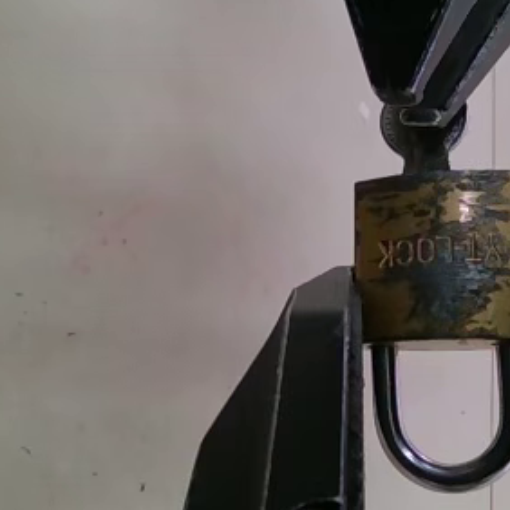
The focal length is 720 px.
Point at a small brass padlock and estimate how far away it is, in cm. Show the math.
Position in the image: (440, 236)
Edge pixels: (443, 170), (443, 489)
Apparent span = 489 - 170 = 319 px
Actual span ≈ 4.3 cm
Depth = focal length · actual span / apparent span = 720 · 4.3 / 319 = 9.7 cm
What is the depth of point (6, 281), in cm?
14.7
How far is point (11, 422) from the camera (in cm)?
14.4
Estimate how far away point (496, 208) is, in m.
0.096
